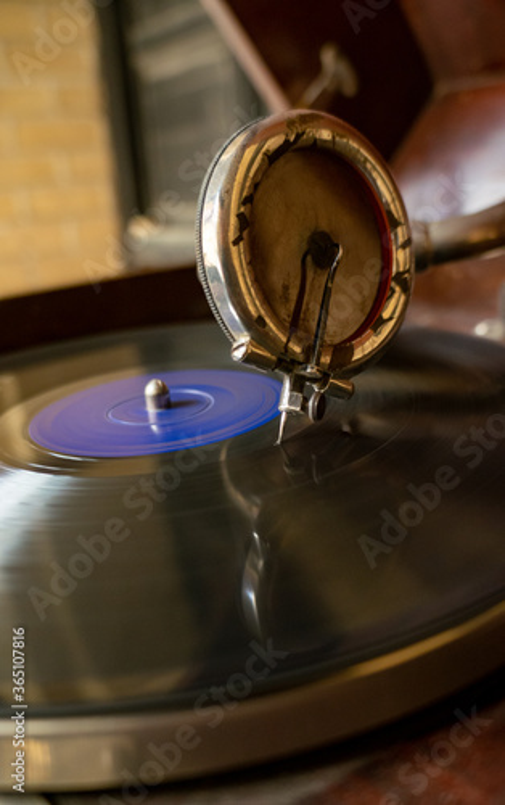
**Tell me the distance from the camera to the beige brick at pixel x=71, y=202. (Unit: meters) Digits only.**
3.11

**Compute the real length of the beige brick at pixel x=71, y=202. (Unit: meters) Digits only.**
0.19

